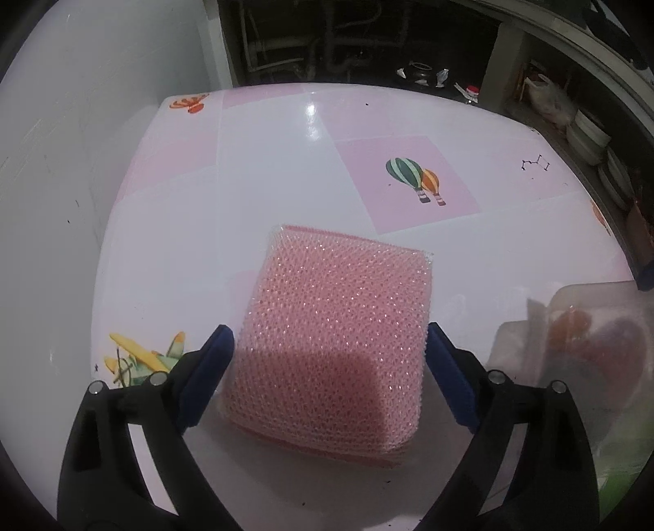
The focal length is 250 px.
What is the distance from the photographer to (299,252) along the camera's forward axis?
0.129 m

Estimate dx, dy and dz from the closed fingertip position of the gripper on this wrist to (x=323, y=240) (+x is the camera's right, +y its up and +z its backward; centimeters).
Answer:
(-0.2, 4.5, -0.3)

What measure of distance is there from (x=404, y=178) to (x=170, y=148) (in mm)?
210

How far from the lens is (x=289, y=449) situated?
3.50 inches

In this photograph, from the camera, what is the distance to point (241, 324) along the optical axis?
0.384ft

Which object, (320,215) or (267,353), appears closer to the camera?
(267,353)

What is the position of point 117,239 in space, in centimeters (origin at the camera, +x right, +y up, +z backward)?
(-15.9, 1.5, -13.9)

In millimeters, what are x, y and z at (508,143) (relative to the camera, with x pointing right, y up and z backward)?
(212, 137, -216)

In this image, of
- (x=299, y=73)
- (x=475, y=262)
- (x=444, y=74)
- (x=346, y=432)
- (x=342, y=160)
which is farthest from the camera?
(x=299, y=73)

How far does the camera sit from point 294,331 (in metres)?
0.107

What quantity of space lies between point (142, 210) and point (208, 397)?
0.499 feet

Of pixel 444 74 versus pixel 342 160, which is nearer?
pixel 342 160

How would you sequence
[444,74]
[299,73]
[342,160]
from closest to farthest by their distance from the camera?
1. [342,160]
2. [444,74]
3. [299,73]

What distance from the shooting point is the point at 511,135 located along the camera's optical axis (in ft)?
0.747

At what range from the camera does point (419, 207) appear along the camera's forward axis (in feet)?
0.514

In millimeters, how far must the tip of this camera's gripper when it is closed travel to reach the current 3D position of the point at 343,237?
50

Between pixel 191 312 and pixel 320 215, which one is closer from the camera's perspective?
pixel 191 312

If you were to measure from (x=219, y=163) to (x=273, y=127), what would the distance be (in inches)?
2.35

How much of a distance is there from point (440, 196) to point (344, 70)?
118.2cm

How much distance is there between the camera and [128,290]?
121mm

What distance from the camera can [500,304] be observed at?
125mm

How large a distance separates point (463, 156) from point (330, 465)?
0.246 m

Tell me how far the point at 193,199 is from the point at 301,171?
0.264ft

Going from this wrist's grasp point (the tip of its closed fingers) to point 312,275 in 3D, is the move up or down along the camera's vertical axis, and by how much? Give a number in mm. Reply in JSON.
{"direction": "up", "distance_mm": 27}

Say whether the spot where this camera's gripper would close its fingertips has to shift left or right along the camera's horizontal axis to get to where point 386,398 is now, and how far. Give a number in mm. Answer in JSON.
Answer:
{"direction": "right", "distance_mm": 24}

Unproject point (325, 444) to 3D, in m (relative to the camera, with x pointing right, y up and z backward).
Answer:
(-0.001, -0.078, -0.084)

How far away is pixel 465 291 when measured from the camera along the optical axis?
12.9 centimetres
